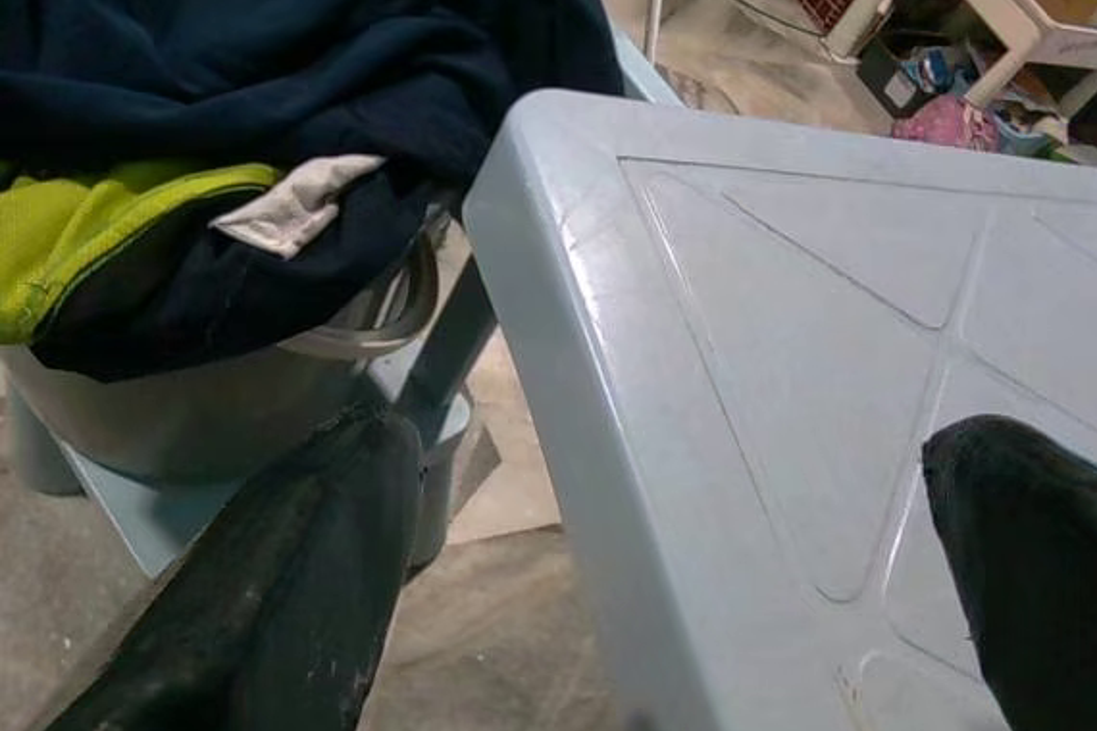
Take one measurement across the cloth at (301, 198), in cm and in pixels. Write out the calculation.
Physical size ≈ 3.0 cm
Edges: (287, 176), (322, 231)
Size in the image = √((322 - 287)² + (231 - 176)²) = 65 px
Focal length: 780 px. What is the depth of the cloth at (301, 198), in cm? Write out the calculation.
Depth = focal length × physical size / size in the image = 780 × 3.0 / 65 = 36.0 cm
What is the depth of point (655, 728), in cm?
15.2
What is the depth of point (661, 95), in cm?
46.3
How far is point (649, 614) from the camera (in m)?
0.155
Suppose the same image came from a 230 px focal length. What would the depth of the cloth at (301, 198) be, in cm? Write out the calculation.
Depth = focal length × physical size / size in the image = 230 × 3.0 / 65 = 10.6 cm
